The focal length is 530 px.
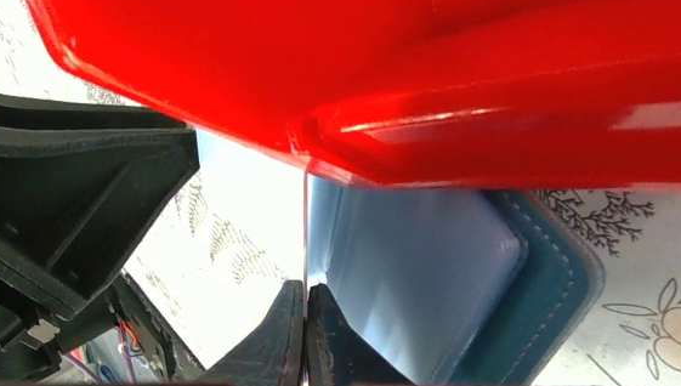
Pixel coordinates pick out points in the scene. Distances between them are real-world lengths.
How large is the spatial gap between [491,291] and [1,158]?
147mm

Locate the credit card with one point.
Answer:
(305, 220)

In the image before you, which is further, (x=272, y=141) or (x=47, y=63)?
(x=47, y=63)

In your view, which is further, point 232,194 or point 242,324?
point 242,324

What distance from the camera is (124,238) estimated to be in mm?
197

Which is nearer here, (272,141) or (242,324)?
(272,141)

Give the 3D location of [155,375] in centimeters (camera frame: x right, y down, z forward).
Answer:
(-17.5, 17.3, 47.7)

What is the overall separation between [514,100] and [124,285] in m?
0.415

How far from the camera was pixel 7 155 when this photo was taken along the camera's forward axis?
0.152m

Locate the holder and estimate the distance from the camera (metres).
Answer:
[550, 293], 0.115 metres

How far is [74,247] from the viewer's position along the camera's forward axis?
7.28 inches

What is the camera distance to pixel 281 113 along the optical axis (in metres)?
0.092

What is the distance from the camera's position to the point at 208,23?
0.082 meters

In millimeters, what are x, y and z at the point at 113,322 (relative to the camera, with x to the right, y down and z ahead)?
(-199, 113, 442)

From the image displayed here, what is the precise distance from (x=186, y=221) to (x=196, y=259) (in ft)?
0.083

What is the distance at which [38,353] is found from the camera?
0.394 metres

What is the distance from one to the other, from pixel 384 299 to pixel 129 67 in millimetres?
101

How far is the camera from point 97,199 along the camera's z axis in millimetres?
182

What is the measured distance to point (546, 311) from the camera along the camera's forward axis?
0.117m
